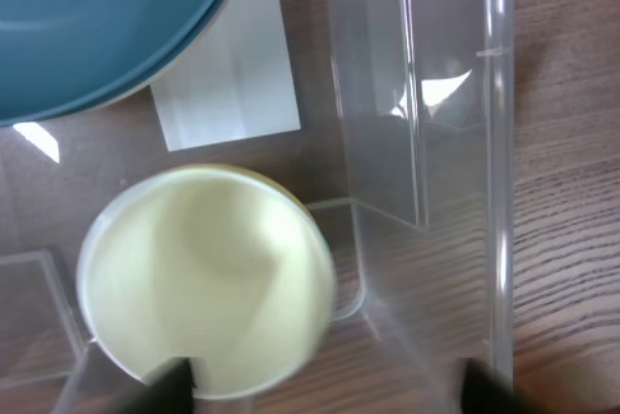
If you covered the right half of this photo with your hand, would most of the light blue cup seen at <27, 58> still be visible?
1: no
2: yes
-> 2: yes
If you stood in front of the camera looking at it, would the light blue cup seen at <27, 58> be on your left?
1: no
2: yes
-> 1: no
